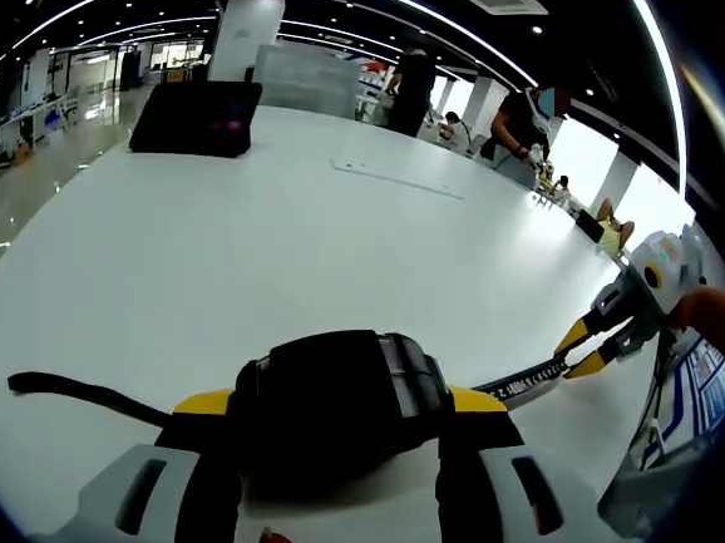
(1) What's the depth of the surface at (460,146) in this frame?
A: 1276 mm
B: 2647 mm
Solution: B
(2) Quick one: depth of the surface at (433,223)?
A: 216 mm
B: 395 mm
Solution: B
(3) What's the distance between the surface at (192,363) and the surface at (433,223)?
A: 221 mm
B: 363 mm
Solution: B
